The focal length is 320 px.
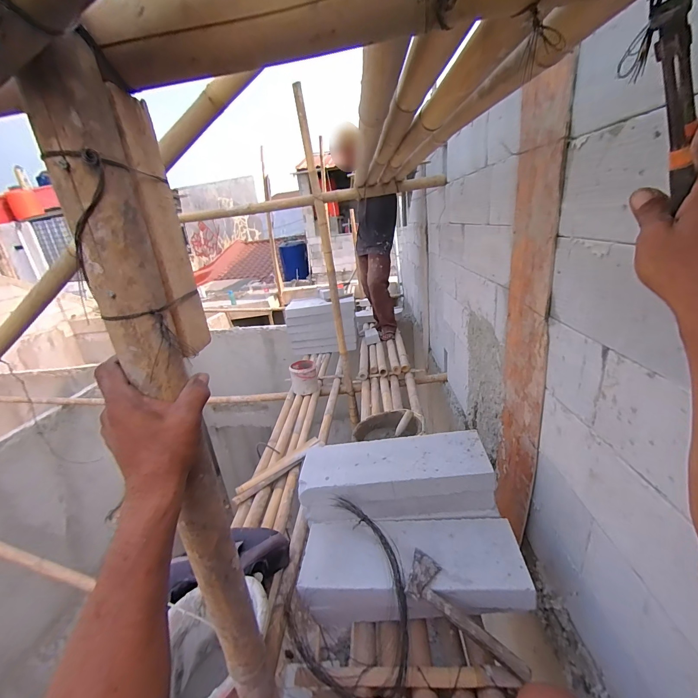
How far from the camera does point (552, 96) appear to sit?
2.444 ft

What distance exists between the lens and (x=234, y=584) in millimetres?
450

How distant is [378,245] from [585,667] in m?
2.442

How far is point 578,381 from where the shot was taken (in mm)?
756

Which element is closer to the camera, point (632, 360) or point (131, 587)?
point (131, 587)

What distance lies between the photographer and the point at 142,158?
315mm

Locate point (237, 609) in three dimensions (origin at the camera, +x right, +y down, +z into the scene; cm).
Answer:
(-15.8, 36.9, 45.5)

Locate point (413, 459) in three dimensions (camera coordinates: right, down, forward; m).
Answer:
(0.206, 0.353, 1.027)

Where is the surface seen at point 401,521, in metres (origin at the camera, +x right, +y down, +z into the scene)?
(0.162, 0.534, 0.991)

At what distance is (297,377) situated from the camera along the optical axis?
220.9 cm

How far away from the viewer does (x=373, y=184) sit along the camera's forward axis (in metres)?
1.836

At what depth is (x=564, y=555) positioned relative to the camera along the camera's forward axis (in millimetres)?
901

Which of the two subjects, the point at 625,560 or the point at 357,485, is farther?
the point at 357,485

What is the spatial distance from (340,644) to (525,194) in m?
1.333

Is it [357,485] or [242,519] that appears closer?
[357,485]

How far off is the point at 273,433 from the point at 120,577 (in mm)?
1636

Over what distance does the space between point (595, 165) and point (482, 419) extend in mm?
1113

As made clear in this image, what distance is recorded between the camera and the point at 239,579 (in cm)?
46.1

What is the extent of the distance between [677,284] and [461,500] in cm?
88.6

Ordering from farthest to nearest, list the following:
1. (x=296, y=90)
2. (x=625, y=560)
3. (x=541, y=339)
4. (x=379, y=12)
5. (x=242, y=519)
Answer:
(x=296, y=90) > (x=242, y=519) > (x=541, y=339) > (x=625, y=560) > (x=379, y=12)

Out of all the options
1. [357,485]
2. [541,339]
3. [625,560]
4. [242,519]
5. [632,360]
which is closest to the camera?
[632,360]

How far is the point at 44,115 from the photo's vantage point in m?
0.240

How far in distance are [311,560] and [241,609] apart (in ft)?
1.776
